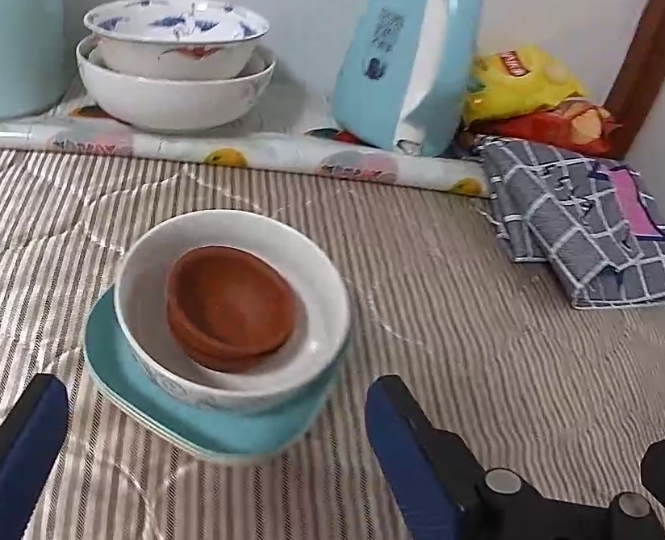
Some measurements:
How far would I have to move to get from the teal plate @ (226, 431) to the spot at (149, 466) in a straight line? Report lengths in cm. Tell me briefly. Roughly 5.6cm.
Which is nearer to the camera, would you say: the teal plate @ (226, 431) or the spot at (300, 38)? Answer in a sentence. The teal plate @ (226, 431) is the nearer one.
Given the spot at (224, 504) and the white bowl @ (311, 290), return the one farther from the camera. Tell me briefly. Farther: the white bowl @ (311, 290)
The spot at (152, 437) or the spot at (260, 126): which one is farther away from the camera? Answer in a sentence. The spot at (260, 126), it's more distant.
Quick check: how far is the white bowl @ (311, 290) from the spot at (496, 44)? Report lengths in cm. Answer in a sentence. I get 52.0cm.
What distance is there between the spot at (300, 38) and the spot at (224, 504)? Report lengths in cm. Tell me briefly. Just about 51.8cm.
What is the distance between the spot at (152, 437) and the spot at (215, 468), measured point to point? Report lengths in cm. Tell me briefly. 4.0cm or so.
